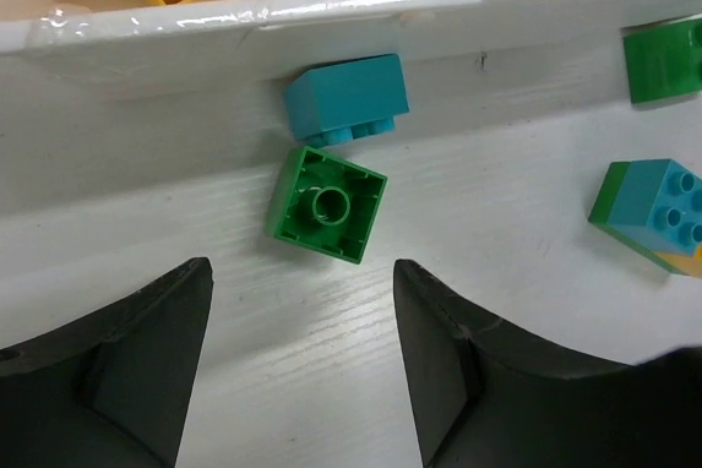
### If the photo were rotated 180 degrees, would the cyan lego at (339, 103) be to the left or right of the green brick at (611, 185)?
a) right
b) left
a

### Sweeping the green brick at (611, 185) away from the green lego at (328, 197) means moving it which way in the image, left or right?
a) right
b) left
a

### Turn the image a quarter turn anticlockwise: which of the cyan lego at (339, 103) or the green lego at (328, 197) is then nearer the right-hand edge?
a) the cyan lego
b) the green lego
b

